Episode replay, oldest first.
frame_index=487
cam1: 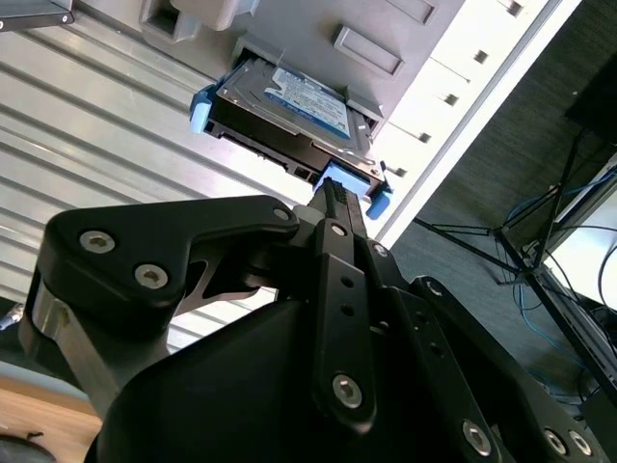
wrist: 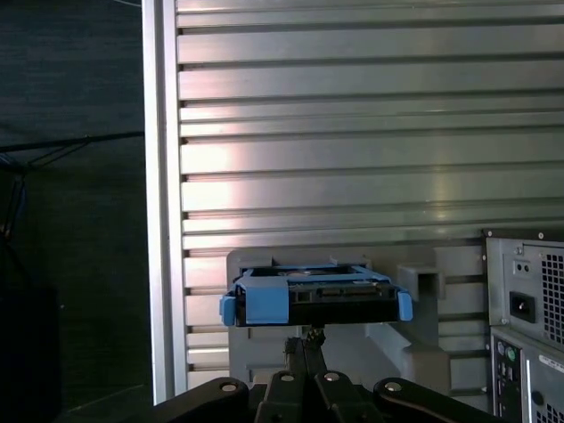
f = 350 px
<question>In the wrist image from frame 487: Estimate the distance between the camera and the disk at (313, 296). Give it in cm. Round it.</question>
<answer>22</answer>
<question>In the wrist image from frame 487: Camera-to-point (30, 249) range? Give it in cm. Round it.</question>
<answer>118</answer>
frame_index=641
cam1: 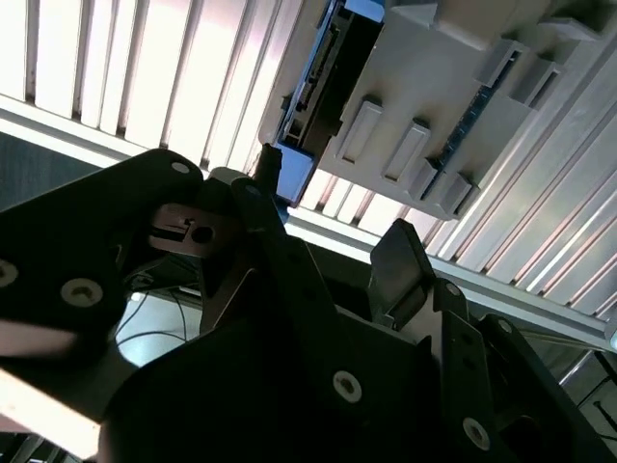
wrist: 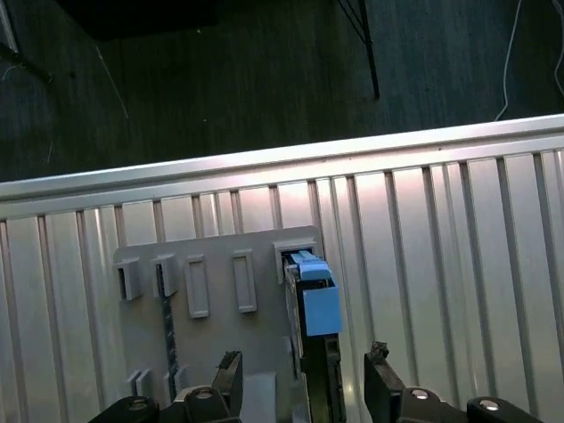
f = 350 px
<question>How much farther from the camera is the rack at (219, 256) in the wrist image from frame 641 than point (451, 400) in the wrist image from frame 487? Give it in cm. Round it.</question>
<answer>25</answer>
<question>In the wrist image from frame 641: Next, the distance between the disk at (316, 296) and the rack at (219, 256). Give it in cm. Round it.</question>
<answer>17</answer>
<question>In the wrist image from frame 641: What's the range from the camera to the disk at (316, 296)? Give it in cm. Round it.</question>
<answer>20</answer>
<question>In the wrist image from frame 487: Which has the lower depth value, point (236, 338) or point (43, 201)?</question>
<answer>point (236, 338)</answer>
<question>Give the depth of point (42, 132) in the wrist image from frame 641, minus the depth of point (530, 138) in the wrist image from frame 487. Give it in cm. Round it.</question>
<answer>78</answer>
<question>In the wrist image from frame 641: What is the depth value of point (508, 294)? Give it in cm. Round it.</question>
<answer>36</answer>
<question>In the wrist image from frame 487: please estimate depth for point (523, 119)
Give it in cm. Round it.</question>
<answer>38</answer>
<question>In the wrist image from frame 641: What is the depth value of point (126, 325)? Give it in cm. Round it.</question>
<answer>34</answer>
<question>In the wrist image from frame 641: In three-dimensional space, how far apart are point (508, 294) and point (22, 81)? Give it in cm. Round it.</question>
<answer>146</answer>
